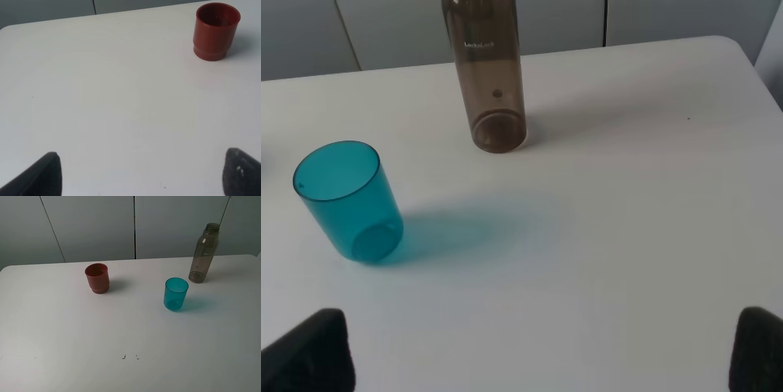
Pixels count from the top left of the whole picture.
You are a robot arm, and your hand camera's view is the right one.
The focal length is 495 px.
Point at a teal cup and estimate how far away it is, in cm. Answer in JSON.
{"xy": [347, 201], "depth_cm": 36.8}
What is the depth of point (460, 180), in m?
0.489
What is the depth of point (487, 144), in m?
0.507
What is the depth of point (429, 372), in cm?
36.4
